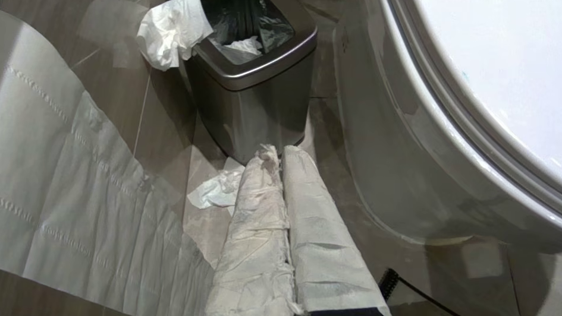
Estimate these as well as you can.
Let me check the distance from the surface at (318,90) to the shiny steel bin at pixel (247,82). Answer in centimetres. 37.7
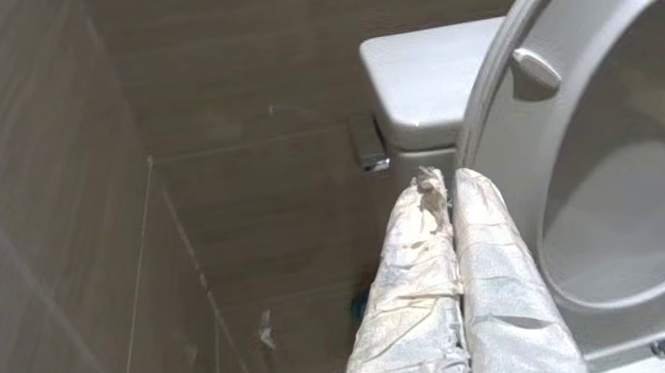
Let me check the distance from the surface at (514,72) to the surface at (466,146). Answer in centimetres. 6.8
